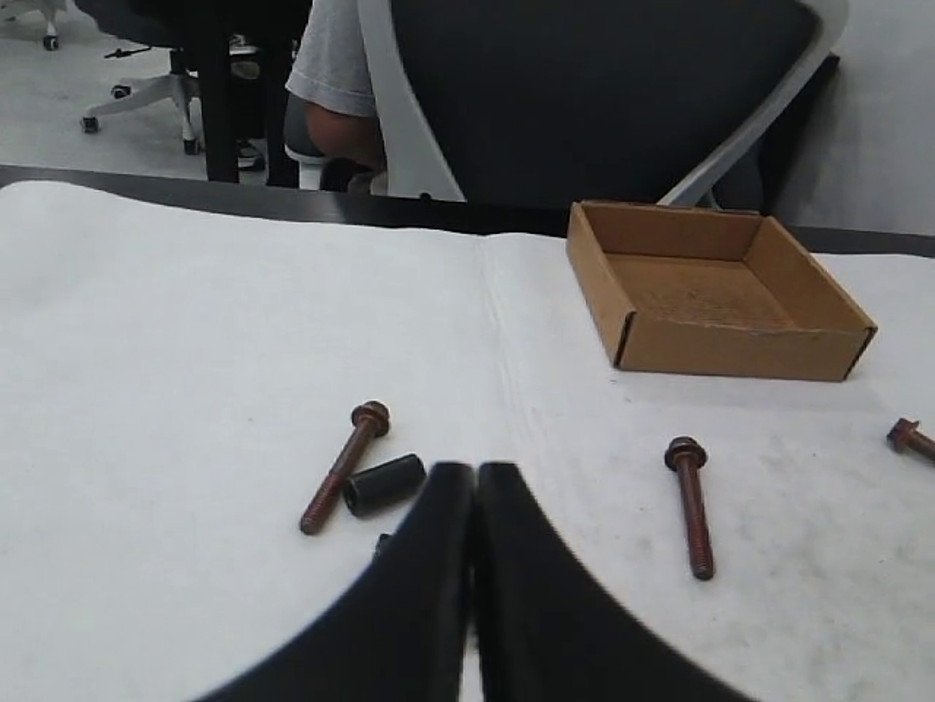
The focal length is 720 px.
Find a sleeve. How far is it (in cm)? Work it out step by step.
Location: (386, 484)
Edge pixels: (378, 466), (392, 504)
Size in pixels = sqrt((392 - 378)^2 + (504 - 466)^2) = 40 px
True size: about 1.8 cm
Depth = focal length * true size / size in pixels = 720 * 1.8 / 40 = 32.4 cm
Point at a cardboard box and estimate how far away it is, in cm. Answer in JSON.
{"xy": [729, 348], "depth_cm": 42.2}
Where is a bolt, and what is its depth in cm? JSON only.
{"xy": [339, 468], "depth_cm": 32.3}
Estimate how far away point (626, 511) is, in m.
0.34
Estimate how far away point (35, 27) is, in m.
3.55
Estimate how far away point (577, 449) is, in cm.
36.7
